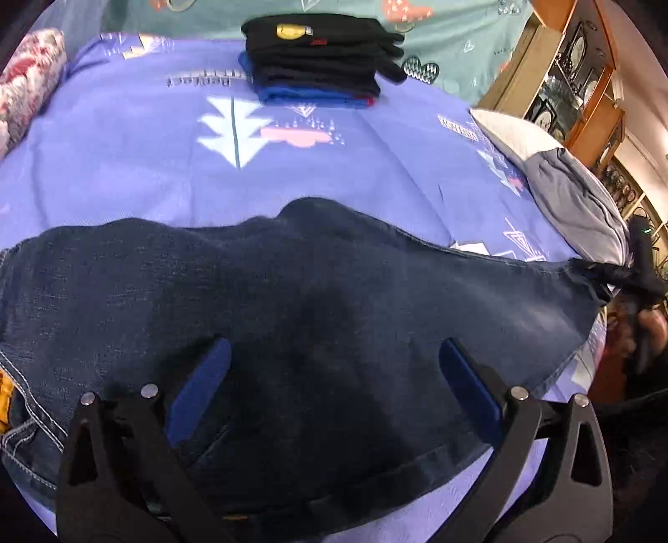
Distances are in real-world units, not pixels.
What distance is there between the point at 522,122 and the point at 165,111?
99.3 cm

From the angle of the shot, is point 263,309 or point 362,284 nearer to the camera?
point 263,309

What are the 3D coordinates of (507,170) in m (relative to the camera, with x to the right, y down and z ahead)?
(0.499, -0.274, 0.578)

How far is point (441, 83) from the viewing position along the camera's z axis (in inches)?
25.91

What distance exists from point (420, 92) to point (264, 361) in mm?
714

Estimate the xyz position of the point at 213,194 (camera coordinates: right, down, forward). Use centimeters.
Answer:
(-9.6, -5.8, 18.6)

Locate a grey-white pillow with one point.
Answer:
[564,180]

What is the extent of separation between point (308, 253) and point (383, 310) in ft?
0.177

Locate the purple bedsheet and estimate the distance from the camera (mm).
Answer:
(125, 167), 170 mm

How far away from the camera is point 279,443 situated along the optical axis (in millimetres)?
90

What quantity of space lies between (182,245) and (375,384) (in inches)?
4.63

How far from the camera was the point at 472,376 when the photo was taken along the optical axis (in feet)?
0.258

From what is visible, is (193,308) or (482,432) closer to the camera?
(482,432)

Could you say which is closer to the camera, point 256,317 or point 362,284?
point 256,317

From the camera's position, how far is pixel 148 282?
9.3cm

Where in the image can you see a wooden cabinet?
[564, 63]

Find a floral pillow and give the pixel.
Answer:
(25,84)

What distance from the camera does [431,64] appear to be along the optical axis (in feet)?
1.952

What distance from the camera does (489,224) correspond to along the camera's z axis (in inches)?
12.06

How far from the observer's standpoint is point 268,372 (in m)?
0.107

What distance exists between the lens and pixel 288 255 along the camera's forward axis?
0.138 metres
